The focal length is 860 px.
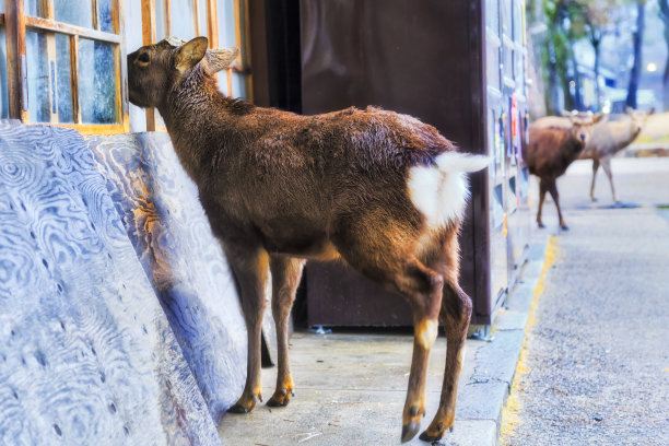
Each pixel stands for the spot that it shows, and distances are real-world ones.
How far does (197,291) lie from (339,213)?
985 millimetres

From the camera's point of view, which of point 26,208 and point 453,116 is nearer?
point 26,208

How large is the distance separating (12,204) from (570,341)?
180 inches

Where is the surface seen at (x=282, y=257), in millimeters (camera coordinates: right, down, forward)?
(-269, 178, 4445)

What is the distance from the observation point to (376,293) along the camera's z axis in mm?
5887

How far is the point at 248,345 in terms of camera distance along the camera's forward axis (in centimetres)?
423

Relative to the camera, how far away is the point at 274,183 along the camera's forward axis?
3.84 m

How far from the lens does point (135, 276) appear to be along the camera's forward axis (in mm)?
3174

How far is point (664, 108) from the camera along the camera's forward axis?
137 feet

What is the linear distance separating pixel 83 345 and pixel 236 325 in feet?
6.22

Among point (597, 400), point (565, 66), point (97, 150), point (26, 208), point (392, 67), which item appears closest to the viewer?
point (26, 208)

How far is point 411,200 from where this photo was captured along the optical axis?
358 cm

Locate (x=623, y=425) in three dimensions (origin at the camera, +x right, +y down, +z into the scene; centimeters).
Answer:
(148, 104, 439)

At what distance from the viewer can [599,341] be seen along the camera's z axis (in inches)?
245

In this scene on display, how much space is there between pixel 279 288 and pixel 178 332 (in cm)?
77

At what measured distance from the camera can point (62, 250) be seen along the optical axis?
2.84 m

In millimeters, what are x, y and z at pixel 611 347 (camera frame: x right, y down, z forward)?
(1959, 877, 6062)

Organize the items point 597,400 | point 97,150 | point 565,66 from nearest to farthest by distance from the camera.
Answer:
point 97,150 → point 597,400 → point 565,66

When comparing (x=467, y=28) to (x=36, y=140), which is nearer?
(x=36, y=140)

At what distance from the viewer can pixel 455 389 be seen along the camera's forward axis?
3.85 meters

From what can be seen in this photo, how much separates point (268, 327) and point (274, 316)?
0.58 meters

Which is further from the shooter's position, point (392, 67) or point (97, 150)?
point (392, 67)

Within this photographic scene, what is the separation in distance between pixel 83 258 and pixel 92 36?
1.59m
